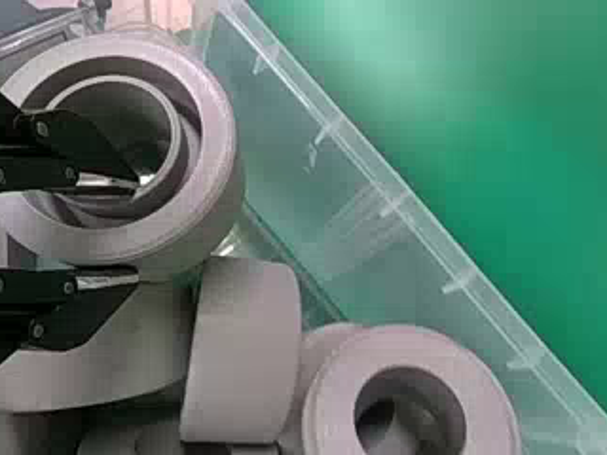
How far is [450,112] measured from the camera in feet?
1.40

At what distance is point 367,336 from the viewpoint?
0.688 ft

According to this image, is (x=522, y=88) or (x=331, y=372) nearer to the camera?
(x=331, y=372)

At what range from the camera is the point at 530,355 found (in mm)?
186

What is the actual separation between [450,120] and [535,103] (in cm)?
9.7

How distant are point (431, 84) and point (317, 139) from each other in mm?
273

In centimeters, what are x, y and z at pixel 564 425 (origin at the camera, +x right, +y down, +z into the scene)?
(12.4, 9.5, 19.3)

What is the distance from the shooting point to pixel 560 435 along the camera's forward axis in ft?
0.65

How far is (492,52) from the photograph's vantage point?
42.2cm

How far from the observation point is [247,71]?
218 mm

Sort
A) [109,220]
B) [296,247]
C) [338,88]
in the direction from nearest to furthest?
[109,220]
[296,247]
[338,88]

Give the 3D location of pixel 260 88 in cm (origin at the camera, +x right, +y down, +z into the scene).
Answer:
(-2.3, -7.4, 21.8)

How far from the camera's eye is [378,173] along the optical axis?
195 millimetres

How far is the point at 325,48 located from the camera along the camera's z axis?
1.332 feet

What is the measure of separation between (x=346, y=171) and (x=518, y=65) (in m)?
0.33

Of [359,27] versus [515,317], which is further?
[359,27]

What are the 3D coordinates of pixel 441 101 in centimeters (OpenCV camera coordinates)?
(14.3, -13.1, 42.5)

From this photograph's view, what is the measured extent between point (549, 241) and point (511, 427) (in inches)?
11.28

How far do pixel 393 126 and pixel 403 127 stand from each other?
0.01 metres

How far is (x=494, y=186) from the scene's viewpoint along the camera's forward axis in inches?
16.18

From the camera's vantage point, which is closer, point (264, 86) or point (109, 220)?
point (109, 220)

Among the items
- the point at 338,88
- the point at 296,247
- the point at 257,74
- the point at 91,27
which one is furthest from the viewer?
the point at 338,88

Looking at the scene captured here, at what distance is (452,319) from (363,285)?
0.07m
